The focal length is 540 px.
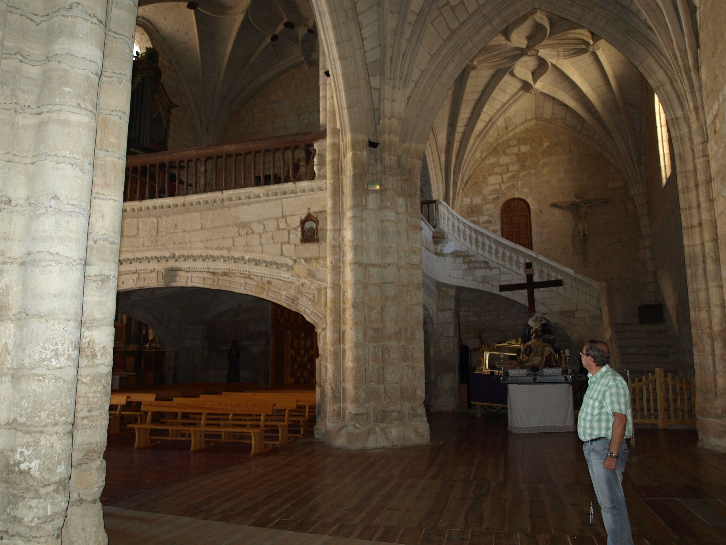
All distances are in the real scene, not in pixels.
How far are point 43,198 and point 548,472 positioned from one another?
502 centimetres

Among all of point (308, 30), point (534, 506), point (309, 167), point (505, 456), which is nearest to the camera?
point (534, 506)

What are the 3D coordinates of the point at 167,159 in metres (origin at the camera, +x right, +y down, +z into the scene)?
(-3.38, -1.96, 9.24)

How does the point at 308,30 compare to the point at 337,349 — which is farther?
the point at 308,30

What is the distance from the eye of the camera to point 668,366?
1055 centimetres

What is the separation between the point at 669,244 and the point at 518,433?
6.63m

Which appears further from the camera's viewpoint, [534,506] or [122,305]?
[122,305]

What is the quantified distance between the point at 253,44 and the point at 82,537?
45.5 feet

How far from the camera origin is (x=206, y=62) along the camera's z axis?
14357mm

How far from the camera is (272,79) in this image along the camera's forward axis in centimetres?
1514

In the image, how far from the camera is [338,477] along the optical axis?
5352mm

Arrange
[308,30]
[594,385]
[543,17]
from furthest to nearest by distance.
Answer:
[308,30]
[543,17]
[594,385]

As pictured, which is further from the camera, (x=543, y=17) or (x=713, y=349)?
(x=543, y=17)

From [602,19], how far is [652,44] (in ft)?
2.95

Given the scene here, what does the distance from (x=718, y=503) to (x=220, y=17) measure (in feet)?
46.4

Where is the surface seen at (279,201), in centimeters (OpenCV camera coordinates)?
(-127, -108, 817)

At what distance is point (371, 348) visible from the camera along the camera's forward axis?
7311 millimetres

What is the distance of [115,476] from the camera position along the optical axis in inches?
221

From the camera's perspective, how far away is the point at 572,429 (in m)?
8.09

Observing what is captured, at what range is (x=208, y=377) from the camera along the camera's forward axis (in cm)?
1415

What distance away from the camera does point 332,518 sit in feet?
13.0

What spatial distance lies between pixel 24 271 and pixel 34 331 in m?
0.31

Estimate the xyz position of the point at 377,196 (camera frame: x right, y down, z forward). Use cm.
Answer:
(22, -109, 773)
